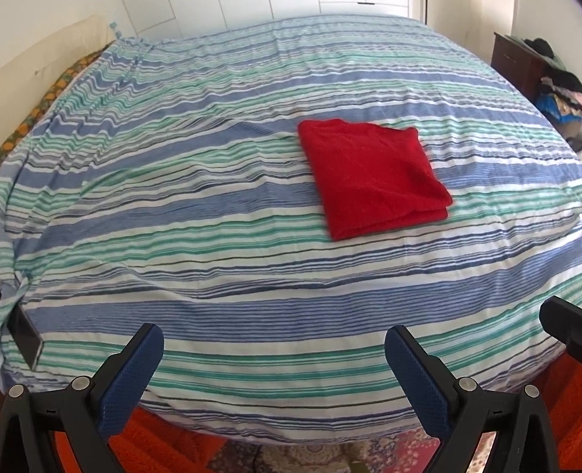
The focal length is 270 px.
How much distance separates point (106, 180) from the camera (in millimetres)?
485

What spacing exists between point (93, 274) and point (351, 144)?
495mm

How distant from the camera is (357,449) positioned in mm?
523

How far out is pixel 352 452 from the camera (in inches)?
20.53

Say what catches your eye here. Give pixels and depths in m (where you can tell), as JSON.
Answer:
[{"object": "striped bed sheet", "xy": [190, 206], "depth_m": 0.415}, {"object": "dark cabinet", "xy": [514, 64]}, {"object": "red garment", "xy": [375, 176], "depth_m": 0.386}]

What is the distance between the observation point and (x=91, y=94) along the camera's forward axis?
2.113 ft

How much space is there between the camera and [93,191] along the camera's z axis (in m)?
0.471

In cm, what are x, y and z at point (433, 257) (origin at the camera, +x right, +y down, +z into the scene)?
(17.8, 2.4, 30.0)

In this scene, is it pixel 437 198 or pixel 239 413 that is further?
pixel 437 198

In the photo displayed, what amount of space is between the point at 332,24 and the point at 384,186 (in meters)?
1.110

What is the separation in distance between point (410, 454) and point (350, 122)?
2.723ft

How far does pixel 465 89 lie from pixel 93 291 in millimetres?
976

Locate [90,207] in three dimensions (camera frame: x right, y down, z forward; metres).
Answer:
(-0.423, -0.067, 0.447)

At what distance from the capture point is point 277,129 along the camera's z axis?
1.640ft

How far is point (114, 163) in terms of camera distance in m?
0.519

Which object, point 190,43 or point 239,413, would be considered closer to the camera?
point 239,413

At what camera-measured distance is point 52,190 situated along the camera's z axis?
468 millimetres
